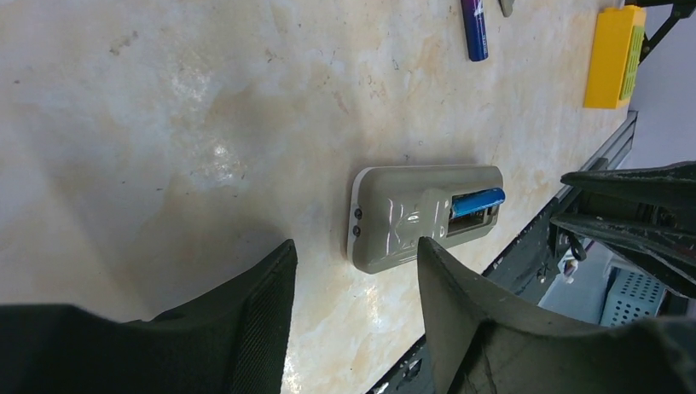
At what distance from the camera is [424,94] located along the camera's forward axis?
0.195 meters

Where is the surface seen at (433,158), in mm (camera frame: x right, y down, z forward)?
(50, -23, 214)

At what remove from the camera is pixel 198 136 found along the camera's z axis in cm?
11.8

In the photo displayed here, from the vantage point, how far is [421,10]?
0.180m

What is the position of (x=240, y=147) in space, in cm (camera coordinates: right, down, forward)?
(-3.7, -1.7, 12.8)

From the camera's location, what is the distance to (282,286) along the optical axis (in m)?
0.119

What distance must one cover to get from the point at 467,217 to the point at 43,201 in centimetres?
19.3

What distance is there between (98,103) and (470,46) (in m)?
0.188

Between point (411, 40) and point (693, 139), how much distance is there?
0.679 metres

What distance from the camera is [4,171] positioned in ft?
0.290

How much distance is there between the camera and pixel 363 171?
0.559 ft

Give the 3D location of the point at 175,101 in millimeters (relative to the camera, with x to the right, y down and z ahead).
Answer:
(-51, -29, 111)

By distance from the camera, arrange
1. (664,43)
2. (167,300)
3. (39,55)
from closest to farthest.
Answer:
1. (39,55)
2. (167,300)
3. (664,43)

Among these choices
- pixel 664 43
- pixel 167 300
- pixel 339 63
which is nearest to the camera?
pixel 167 300

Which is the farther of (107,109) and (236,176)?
(236,176)

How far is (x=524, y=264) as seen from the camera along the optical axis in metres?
0.364

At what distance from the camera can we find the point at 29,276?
96 mm

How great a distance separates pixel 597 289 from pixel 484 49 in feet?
2.238

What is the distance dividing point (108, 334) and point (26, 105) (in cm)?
7.8

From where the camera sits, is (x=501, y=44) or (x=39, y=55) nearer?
(x=39, y=55)

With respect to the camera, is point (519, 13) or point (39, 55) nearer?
point (39, 55)

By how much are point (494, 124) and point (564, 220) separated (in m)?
0.096

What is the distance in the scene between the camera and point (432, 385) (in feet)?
0.901
